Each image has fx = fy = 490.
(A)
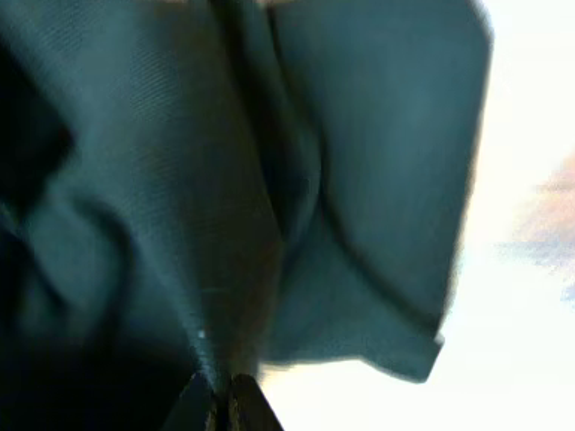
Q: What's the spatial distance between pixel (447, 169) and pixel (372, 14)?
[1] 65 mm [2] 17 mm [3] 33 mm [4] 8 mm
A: [1]
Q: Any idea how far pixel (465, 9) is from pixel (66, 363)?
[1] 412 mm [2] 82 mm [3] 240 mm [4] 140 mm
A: [3]
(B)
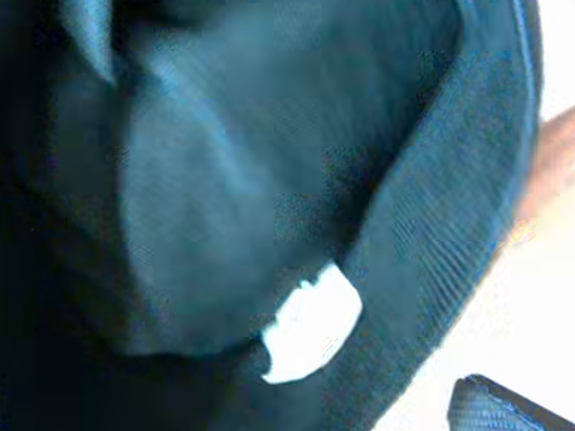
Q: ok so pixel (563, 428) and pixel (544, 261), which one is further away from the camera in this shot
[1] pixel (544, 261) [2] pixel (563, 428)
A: [1]
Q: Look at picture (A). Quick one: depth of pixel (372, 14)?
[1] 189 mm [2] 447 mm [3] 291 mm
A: [1]
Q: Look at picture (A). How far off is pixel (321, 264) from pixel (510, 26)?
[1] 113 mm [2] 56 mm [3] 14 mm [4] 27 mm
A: [1]
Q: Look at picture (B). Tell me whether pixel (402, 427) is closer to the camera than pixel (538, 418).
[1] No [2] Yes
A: [1]
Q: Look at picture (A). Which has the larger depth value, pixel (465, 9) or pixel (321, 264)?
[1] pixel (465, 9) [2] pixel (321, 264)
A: [2]
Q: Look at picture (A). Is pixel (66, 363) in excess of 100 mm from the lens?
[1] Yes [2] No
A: [1]
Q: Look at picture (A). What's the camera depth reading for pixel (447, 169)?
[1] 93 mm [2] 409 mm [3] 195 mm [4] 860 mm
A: [3]
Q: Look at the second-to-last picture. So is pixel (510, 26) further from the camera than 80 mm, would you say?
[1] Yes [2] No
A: [1]
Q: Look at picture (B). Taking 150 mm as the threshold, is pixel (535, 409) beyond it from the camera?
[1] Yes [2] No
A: [2]
